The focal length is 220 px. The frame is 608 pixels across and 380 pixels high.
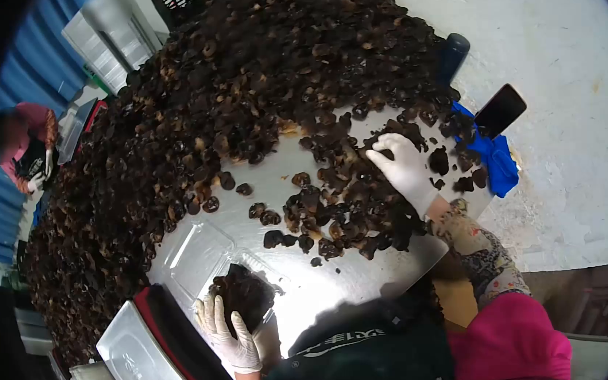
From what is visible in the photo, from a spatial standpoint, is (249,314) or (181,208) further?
(181,208)

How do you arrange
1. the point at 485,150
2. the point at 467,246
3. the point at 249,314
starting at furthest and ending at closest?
the point at 485,150 > the point at 249,314 > the point at 467,246

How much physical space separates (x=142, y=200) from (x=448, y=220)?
0.647 meters

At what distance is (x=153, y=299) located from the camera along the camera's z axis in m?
0.395

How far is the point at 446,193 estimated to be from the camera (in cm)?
42.7

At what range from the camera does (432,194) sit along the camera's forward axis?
305 mm

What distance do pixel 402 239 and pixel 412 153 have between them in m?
0.166

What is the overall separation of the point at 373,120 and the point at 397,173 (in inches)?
8.48

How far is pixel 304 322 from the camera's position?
388 millimetres

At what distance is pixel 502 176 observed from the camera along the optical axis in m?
0.383

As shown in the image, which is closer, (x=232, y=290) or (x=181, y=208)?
(x=232, y=290)

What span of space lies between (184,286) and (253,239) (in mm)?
206

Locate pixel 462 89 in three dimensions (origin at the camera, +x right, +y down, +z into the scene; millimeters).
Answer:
(427, -278, 451)

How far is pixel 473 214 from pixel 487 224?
37.9 cm

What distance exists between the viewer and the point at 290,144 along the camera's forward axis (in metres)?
0.495

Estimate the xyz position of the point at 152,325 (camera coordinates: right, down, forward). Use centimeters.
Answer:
(-31.2, 27.0, 31.1)

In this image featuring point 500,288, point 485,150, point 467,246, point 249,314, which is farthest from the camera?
point 485,150

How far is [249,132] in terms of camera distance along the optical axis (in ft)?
1.613

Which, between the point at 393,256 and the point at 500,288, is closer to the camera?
the point at 500,288

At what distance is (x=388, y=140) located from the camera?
1.164ft

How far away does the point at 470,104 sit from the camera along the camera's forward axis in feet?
1.492

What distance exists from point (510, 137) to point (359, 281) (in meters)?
0.528

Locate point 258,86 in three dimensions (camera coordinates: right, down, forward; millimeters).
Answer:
(-108, -238, 473)
